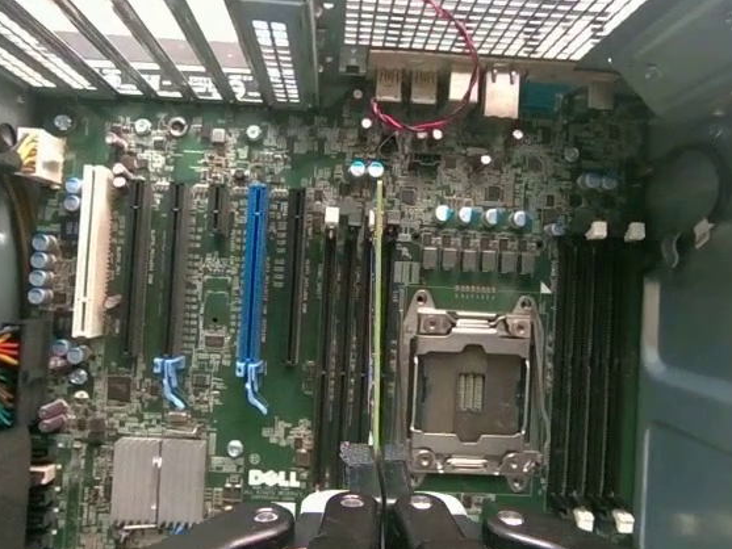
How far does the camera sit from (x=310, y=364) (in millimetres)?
270

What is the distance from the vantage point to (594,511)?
0.267 meters

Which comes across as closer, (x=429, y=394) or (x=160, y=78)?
(x=160, y=78)

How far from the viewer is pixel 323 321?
270 mm

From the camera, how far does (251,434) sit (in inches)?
10.55

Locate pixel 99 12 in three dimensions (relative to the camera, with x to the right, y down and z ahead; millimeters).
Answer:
(-96, -94, 179)

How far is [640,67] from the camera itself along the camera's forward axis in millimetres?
221

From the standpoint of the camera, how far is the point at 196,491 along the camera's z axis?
259 mm

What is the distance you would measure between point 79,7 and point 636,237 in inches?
10.42

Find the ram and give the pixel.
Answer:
[377, 315]

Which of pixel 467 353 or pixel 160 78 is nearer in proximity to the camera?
pixel 160 78

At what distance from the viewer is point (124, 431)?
26.4 cm

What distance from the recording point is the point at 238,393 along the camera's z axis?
0.268 meters

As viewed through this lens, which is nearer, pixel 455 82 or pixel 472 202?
pixel 455 82

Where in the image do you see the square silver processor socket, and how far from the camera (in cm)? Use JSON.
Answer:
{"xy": [472, 394], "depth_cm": 27.4}

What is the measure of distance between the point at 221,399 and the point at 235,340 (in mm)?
32

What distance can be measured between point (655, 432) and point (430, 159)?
0.594 feet

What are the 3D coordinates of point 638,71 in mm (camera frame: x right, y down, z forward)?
(117, -88, 223)

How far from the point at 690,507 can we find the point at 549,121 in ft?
0.658
